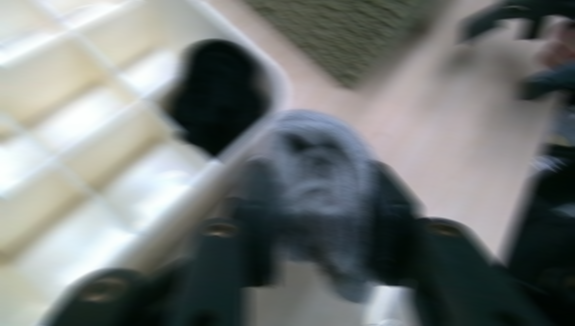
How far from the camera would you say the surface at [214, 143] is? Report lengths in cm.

16.3 centimetres.

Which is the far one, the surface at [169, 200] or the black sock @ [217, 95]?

The surface at [169, 200].

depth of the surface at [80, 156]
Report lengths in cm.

16.3 centimetres.

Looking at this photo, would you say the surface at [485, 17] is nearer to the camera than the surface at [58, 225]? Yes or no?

No.

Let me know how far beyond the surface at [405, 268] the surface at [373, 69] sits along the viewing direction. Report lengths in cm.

22.8 centimetres.

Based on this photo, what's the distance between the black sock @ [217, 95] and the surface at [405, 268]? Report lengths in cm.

12.9 centimetres.

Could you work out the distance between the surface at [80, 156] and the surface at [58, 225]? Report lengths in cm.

5.2 centimetres.

